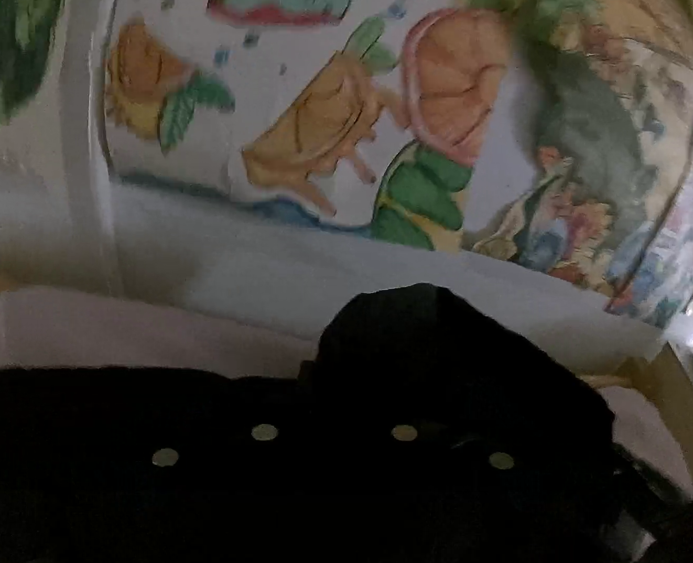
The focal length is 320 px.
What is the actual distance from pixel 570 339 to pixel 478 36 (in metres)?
0.360

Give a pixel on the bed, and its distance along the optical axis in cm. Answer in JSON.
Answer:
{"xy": [67, 321], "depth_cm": 15.0}

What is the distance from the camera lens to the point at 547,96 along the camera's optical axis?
6.71 inches

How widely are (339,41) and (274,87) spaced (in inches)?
1.86

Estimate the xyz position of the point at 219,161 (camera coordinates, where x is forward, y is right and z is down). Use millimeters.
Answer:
(180, -78, -75)

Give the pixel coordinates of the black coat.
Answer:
(224, 484)

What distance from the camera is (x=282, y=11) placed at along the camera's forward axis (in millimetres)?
132

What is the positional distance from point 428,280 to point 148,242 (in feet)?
0.737

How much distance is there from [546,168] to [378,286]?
0.169m

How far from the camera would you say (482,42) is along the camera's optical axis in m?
0.150

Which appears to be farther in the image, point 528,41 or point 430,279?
point 430,279

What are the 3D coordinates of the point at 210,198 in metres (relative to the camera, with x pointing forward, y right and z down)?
(0.197, -0.091, -0.056)

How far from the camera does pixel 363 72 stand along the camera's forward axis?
0.524 feet

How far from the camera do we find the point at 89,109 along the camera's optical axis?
0.143 meters

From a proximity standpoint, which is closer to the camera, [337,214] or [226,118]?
[226,118]

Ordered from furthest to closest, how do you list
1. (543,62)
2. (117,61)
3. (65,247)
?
(65,247), (543,62), (117,61)

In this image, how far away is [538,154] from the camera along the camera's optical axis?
20.0 centimetres

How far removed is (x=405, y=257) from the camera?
0.241 meters

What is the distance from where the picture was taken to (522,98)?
0.173m
